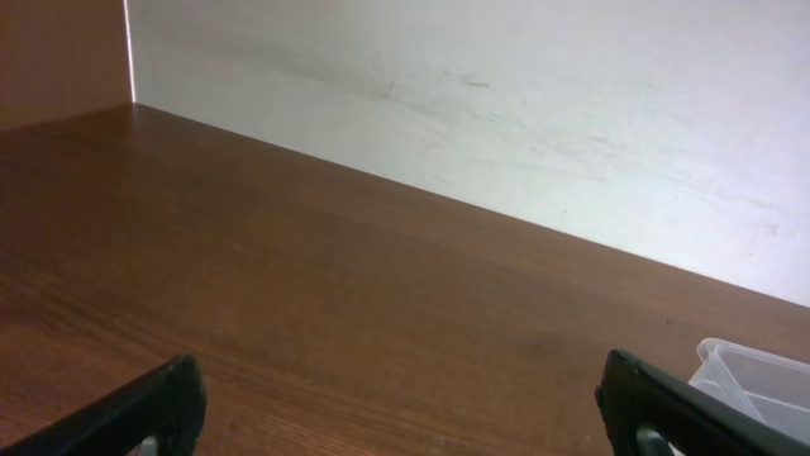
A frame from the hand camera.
Prompt: in gripper frame, up/down to the container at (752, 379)?
Options: down 147 mm | up 147 mm
Response: down 147 mm

Prompt: How big is the sideways gap from the hand to the container, and which way?
Options: left 243 mm | right 243 mm
Response: right 243 mm

